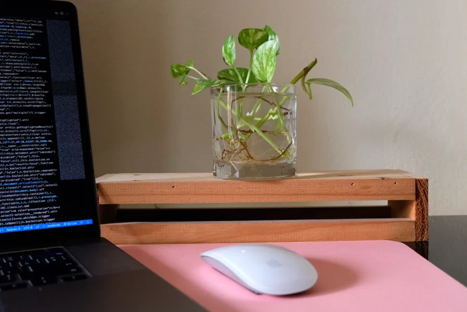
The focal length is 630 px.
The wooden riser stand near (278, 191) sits 0.63 meters from the camera.
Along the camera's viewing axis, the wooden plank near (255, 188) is 0.63 meters out.
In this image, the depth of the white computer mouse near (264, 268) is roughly 0.49 meters.
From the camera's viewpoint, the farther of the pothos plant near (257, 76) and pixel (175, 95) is pixel (175, 95).
